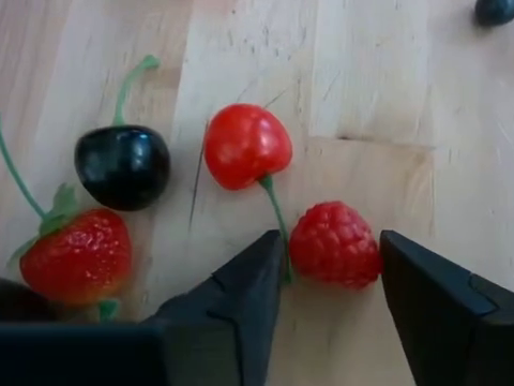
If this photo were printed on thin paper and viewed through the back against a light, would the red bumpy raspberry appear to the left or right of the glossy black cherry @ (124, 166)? left
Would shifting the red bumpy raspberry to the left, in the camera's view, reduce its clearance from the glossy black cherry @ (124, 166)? yes
